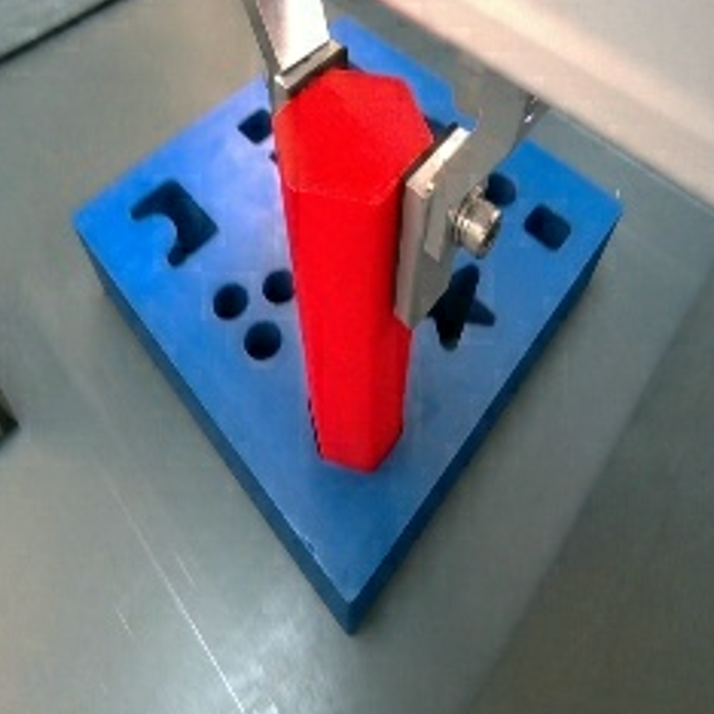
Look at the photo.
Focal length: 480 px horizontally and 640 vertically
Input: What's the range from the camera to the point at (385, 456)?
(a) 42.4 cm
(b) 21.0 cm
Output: b
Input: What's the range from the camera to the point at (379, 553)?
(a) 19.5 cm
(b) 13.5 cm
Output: a
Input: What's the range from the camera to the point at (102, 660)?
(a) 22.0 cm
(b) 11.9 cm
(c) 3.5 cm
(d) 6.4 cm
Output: a
